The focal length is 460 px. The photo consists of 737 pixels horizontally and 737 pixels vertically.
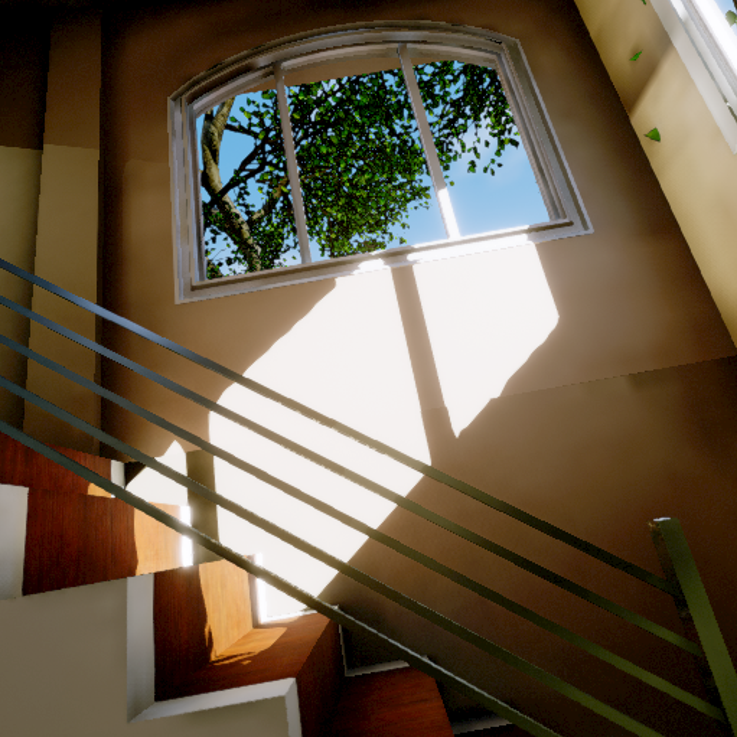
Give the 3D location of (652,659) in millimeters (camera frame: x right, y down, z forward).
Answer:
(1002, 1031, 1631)

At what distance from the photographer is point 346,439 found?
1923mm

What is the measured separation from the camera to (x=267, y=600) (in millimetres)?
1727

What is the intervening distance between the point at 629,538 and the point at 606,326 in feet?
2.90

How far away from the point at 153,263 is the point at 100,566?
4.92 ft

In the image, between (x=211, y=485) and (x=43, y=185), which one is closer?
(x=211, y=485)

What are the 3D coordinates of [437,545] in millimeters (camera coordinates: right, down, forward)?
(265, 687, 1775)

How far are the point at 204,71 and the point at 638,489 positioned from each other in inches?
120

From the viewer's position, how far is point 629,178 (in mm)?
2314

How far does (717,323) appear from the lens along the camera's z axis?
2.04m

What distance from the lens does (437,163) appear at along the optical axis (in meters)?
2.43

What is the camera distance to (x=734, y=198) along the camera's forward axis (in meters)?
1.90

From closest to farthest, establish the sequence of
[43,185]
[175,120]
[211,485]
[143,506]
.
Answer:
[143,506] < [211,485] < [43,185] < [175,120]

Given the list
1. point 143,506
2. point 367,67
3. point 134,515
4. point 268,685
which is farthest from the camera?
point 367,67

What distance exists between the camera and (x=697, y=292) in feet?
6.89

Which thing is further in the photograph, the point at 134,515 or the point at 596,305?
the point at 596,305

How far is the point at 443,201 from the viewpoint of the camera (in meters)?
2.35

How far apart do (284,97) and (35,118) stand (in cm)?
140

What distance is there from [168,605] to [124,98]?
109 inches

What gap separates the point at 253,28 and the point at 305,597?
314cm

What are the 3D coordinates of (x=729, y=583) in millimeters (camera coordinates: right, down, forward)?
(1323, 792, 1705)

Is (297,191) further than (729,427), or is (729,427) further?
(297,191)

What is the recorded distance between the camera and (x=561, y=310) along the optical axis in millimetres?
2088
